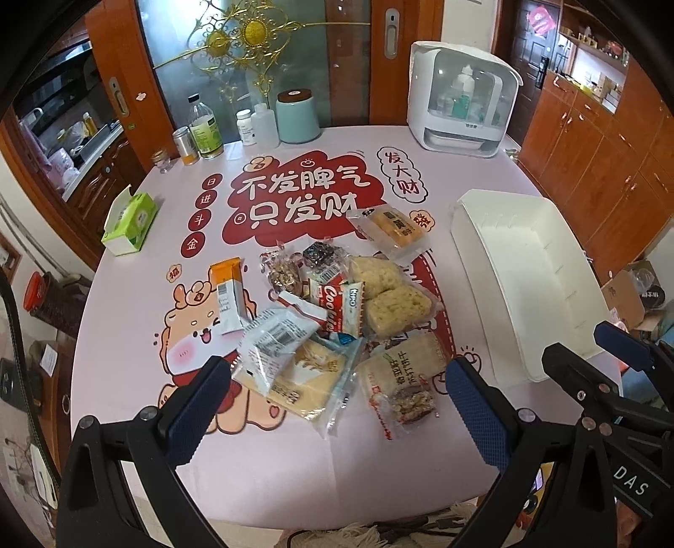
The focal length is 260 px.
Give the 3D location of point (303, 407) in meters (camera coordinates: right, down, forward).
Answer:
(-0.036, 0.142, 0.277)

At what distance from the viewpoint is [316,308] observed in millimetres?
280

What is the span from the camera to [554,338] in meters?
0.317

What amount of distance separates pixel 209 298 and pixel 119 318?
215mm

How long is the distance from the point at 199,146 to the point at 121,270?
15.25 inches

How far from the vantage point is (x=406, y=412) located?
0.268 metres

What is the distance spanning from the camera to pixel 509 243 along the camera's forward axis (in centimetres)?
41.6

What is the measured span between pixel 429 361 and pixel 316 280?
0.624 ft

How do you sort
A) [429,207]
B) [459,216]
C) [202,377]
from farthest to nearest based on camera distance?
1. [429,207]
2. [459,216]
3. [202,377]

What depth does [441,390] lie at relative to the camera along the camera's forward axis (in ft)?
0.991

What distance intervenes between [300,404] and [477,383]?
0.785ft

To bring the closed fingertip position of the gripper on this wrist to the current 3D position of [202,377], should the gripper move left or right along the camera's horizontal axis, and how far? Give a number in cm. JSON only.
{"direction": "left", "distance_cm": 5.1}

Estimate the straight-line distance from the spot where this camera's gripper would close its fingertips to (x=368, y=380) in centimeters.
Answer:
19.1

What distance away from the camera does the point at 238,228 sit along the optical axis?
455 mm

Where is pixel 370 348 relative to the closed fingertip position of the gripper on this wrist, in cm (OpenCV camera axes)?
(4.6, 4.7, 19.9)

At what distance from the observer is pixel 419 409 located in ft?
0.874

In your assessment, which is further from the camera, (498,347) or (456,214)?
(456,214)

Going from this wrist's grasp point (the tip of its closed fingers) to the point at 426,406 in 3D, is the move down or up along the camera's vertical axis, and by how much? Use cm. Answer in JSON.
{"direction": "down", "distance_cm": 10.6}

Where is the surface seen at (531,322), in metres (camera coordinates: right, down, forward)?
(0.325, 0.061, 0.336)

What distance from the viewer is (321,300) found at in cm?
32.3

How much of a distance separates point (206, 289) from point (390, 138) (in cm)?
58.7

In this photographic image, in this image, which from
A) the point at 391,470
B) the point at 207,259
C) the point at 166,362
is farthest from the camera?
the point at 207,259

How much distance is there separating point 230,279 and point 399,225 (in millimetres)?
270

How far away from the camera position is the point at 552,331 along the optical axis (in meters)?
0.324

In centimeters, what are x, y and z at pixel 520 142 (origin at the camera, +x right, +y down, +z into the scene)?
(205.8, -159.1, 199.2)

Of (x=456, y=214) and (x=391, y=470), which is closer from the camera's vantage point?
(x=391, y=470)

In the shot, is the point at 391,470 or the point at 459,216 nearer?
the point at 391,470
